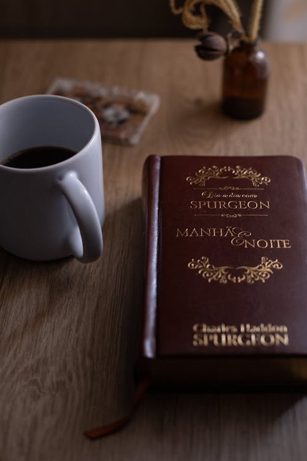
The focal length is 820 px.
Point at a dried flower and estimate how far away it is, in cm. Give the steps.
Pixel: (211, 46)
Opposite edges: (195, 47), (227, 45)
Apparent size = sqrt((227 - 195)**2 + (47 - 45)**2) = 32 px
Actual size ~ 3.1 cm
Distance from the camera = focal length * actual size / apparent size = 820 * 3.1 / 32 = 79.4 cm
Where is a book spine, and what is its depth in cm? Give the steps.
Pixel: (151, 251)
Opposite edges: (149, 356), (153, 155)
Apparent size = sqrt((153 - 149)**2 + (356 - 155)**2) = 201 px
Actual size ~ 16.3 cm
Distance from the camera = focal length * actual size / apparent size = 820 * 16.3 / 201 = 66.5 cm
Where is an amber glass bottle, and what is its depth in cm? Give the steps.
Pixel: (245, 81)
Opposite edges: (241, 118), (249, 42)
Apparent size = sqrt((249 - 241)**2 + (118 - 42)**2) = 76 px
Actual size ~ 7.8 cm
Distance from the camera = focal length * actual size / apparent size = 820 * 7.8 / 76 = 84.2 cm
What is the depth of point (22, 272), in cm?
70.2
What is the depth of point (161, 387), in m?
0.613
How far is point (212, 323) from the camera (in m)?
0.605
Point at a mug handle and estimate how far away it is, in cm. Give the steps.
Pixel: (82, 219)
Opposite edges: (70, 171), (92, 260)
Apparent size = sqrt((92 - 70)**2 + (260 - 171)**2) = 92 px
Actual size ~ 7.1 cm
Distance from the camera = focal length * actual size / apparent size = 820 * 7.1 / 92 = 63.3 cm
